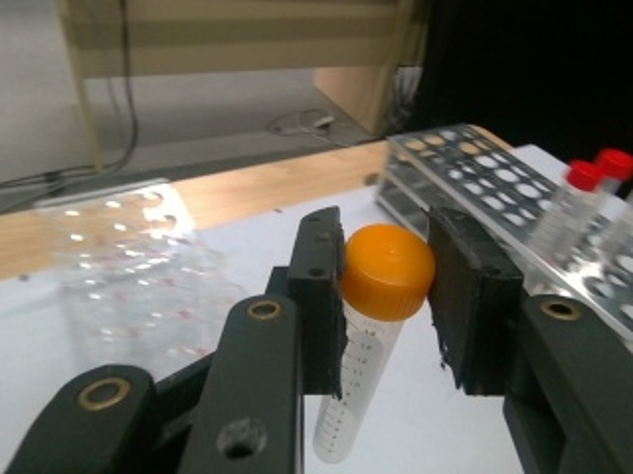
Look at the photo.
<question>does the camera sit more than 0.2m from the orange-capped tube at <370, 326>
(yes/no)</question>
<answer>No.</answer>
<question>distance camera the point at <339, 307>
Report lengths in m.</question>
<answer>0.085m.</answer>
<question>Please report the distance between the lens and the point at <632, 257>. Report lengths in m.</question>
<answer>0.293m.</answer>
<question>ok so the point at <28, 158> and the point at <169, 214>, which one is further away from the camera in this shot</question>
<answer>The point at <28, 158>.</answer>
<question>Estimate the distance from the camera to the point at <103, 38>. Report lengths in m.</question>
<answer>1.249m.</answer>
<question>How far into the scene is the point at <600, 93>, counting from the camera? Report lengths in m.</question>
<answer>0.991m.</answer>
